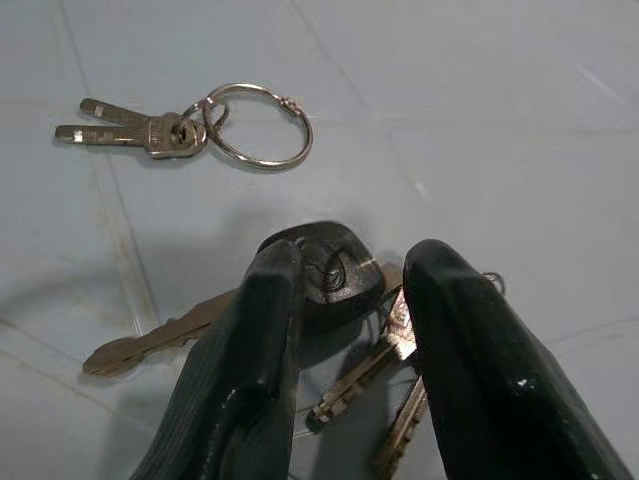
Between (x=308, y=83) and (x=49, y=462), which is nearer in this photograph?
(x=49, y=462)

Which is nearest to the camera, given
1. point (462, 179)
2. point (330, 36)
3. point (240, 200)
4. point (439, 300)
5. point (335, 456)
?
point (439, 300)

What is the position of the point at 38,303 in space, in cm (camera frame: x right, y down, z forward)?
(-6.9, 1.7, 10.0)

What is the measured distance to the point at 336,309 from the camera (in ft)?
0.351

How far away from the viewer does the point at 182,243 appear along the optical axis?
0.121 m

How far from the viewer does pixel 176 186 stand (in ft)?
0.430

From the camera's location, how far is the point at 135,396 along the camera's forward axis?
0.312ft

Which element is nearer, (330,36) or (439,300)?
(439,300)

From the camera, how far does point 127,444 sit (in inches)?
3.52

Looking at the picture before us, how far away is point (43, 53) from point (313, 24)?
0.130 m

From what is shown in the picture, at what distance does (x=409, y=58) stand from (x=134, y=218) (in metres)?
0.183

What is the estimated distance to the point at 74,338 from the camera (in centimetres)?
9.8

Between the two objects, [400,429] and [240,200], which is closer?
[400,429]

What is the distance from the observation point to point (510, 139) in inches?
8.57

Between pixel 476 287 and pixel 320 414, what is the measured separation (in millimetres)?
54

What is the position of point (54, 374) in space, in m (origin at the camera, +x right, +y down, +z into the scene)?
(-0.061, 0.032, 0.093)

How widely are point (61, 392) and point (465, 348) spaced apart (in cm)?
8.8

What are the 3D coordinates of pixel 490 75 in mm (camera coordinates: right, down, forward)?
(109, -100, 255)

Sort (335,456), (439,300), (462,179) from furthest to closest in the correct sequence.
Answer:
(462,179) > (335,456) > (439,300)

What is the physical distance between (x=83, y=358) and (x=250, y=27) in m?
0.166

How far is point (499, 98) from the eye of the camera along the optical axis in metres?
0.241

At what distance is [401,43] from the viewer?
9.46 inches

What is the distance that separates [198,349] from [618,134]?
12.30 inches
